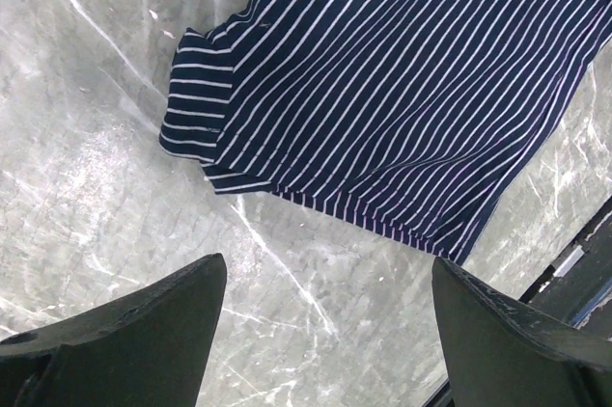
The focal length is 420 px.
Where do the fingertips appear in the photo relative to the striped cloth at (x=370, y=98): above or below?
below

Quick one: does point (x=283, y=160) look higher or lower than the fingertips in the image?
higher

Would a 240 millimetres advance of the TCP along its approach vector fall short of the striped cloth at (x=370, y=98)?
nope

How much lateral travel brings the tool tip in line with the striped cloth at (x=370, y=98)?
right: 18 millimetres

